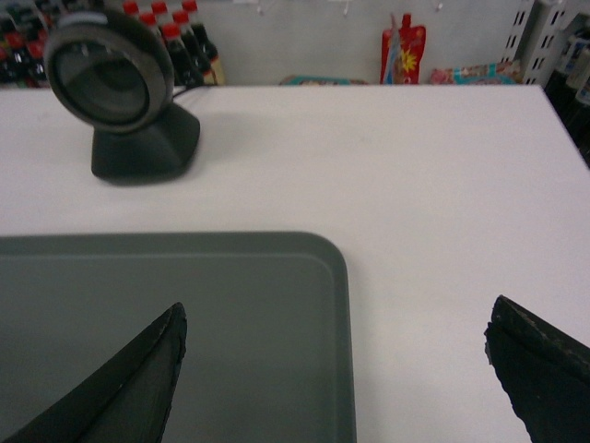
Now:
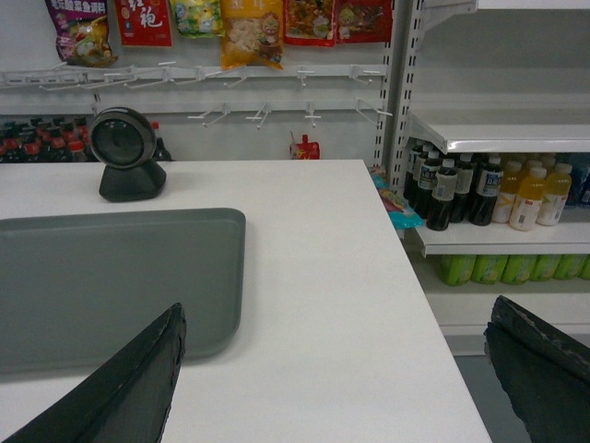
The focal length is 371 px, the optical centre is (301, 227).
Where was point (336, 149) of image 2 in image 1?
[450, 38]
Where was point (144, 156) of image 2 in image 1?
[154, 105]
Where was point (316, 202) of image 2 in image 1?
[471, 200]
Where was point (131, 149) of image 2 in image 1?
[130, 94]
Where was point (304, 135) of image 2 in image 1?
[406, 14]
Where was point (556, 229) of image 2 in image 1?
out of view
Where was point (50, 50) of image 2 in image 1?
out of view
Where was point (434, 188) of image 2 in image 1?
out of view
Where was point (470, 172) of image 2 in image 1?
out of view
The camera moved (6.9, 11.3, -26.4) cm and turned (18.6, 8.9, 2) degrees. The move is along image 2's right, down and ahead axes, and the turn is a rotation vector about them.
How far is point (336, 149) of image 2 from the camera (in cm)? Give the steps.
In image 1: (450, 38)
Lens distortion: small
Corrected for the turn = (450, 38) rotated by (-18.6, -8.9, -2) degrees = (371, 174)
Disparity in x = 371 − 336 = 35 px
Pixels from centre = 371 − 301 = 70 px
Depth = (focal length × move right − pixels from centre × move ahead) ÷ disparity = (371 × 6.9 − 70 × (-26.4)) ÷ 35 = (2559.9 − (-1848)) ÷ 35 = 4407.9 ÷ 35 = 125.9 cm
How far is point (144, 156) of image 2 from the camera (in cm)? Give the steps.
In image 1: (154, 105)
Lens distortion: small
Corrected for the turn = (154, 105) rotated by (-18.6, -8.9, -2) degrees = (89, 232)
Disparity in y = 232 − 156 = 76 px
Pixels from centre = 232 − 227 = 5 px
Depth = (focal length × move down − pixels from centre × move ahead) ÷ disparity = (371 × 11.3 − 5 × (-26.4)) ÷ 76 = (4192.3 − (-132)) ÷ 76 = 4324.3 ÷ 76 = 56.9 cm
